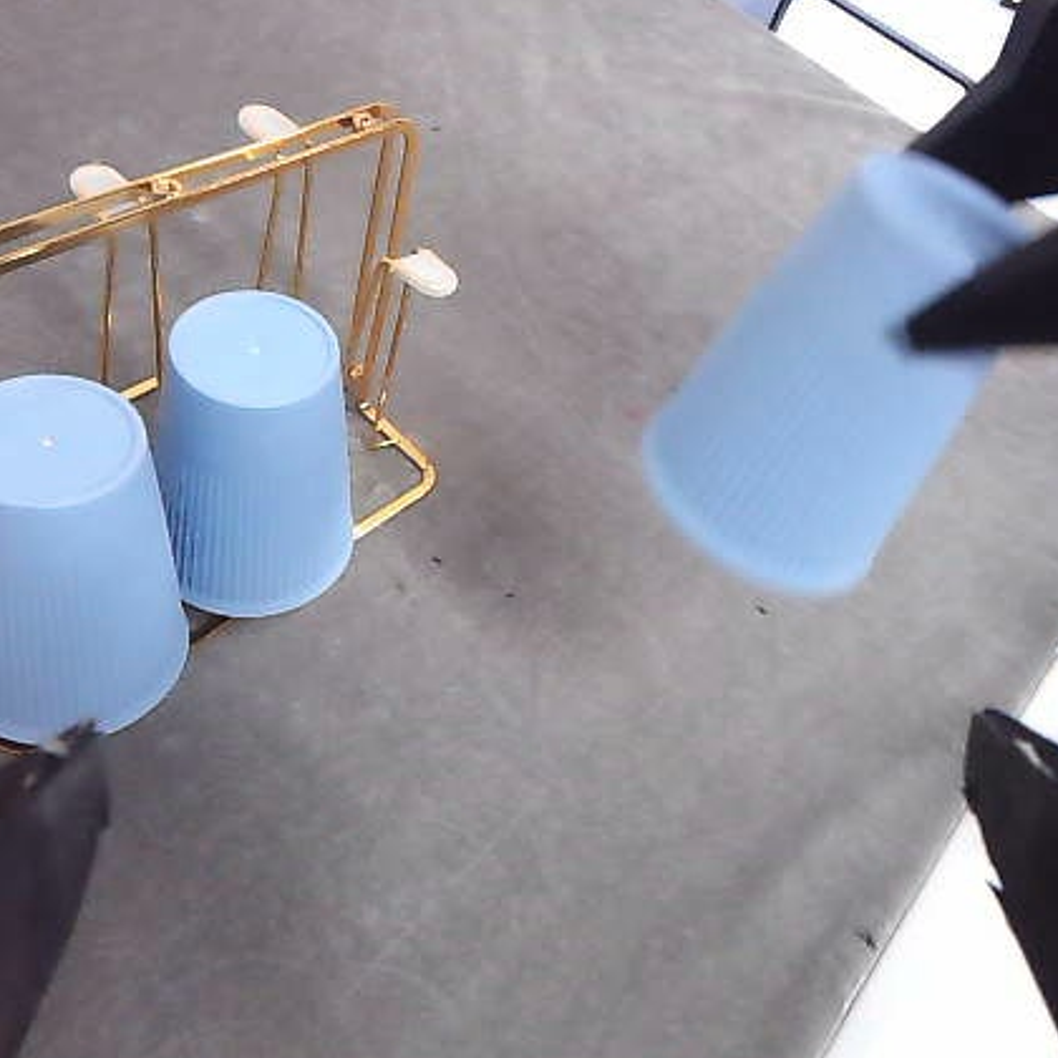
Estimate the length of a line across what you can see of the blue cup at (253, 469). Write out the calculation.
Real size ≈ 12.3 cm
Endpoints: (241, 290), (263, 612)
Size in pixels = √((263 - 241)² + (612 - 290)²) = 323 px
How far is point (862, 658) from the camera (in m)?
0.572
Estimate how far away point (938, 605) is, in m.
0.611
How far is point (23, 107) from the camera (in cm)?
66.5
